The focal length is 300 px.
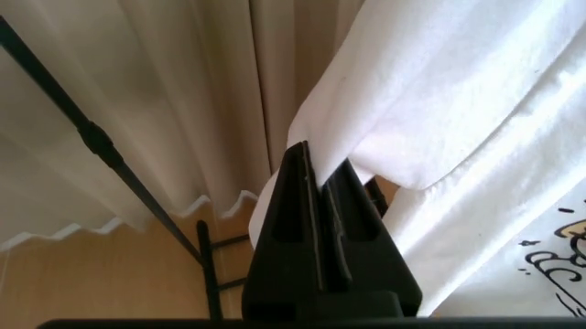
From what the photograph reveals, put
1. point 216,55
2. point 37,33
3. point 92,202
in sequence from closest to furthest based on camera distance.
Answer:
point 37,33 → point 216,55 → point 92,202

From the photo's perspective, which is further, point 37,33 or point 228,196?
point 228,196

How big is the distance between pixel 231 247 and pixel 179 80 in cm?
73.2

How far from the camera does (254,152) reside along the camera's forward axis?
98.7 cm

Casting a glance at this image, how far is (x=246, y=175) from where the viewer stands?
3.695ft

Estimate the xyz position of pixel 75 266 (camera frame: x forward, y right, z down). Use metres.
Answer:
(1.137, -0.827, 0.396)

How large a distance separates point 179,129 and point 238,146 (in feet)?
0.686

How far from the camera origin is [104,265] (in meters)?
1.148

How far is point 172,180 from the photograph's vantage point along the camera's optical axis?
0.994 m

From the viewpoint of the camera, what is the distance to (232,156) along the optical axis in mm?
1015

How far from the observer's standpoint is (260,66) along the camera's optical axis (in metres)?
0.719

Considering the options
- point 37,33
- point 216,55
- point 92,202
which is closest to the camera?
point 37,33

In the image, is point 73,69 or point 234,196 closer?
point 73,69

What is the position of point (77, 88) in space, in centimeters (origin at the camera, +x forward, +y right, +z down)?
(60.2, -43.3, -15.5)

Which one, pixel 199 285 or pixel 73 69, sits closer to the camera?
pixel 73 69

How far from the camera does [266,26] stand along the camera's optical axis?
0.634 meters

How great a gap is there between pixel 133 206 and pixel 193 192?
8.52 inches

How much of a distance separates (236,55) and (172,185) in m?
0.549

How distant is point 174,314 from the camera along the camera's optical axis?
1.054 meters

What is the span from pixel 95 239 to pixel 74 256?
89 mm

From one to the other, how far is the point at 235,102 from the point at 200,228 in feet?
2.107

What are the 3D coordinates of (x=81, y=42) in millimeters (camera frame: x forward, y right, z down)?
(542, -382, -223)

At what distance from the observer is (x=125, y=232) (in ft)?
4.050
